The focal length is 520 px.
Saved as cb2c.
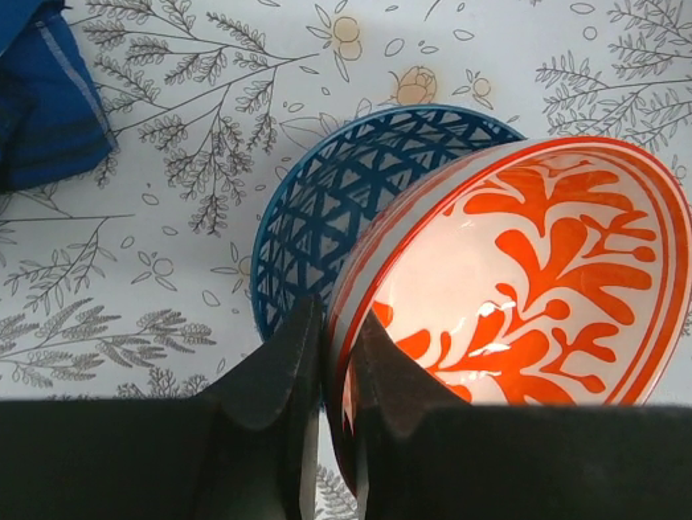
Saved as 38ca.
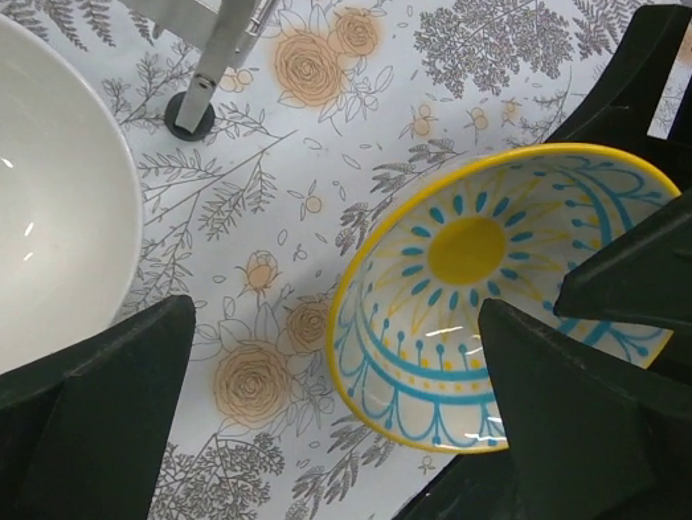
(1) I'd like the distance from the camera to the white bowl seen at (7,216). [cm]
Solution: Approximately 19 cm
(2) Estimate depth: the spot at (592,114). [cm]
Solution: Approximately 21 cm
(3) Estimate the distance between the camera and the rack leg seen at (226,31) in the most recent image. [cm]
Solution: Approximately 16 cm
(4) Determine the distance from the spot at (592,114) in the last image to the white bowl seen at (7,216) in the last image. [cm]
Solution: Approximately 23 cm
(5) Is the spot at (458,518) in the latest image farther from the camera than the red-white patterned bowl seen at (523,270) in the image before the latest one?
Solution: Yes
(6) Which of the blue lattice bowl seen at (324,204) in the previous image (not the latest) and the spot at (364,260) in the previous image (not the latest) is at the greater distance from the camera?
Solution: The blue lattice bowl seen at (324,204) in the previous image (not the latest)
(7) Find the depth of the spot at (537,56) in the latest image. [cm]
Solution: Approximately 37 cm
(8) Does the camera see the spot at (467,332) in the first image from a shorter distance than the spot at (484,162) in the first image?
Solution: No
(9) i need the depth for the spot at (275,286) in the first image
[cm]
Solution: Approximately 16 cm
